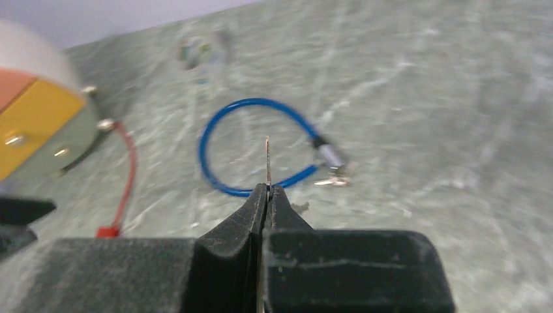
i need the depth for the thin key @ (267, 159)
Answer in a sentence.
The distance between the lens and the thin key @ (267, 159) is 45.6 cm.
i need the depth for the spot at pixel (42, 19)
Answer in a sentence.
The distance between the lens and the spot at pixel (42, 19) is 68.2 cm.
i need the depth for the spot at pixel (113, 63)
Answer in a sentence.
The distance between the lens and the spot at pixel (113, 63) is 67.4 cm.
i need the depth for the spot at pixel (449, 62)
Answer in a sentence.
The distance between the lens and the spot at pixel (449, 62) is 41.9 cm.
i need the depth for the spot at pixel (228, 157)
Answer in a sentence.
The distance between the lens and the spot at pixel (228, 157) is 49.2 cm.
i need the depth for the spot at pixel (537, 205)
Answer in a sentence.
The distance between the lens and the spot at pixel (537, 205) is 33.5 cm.
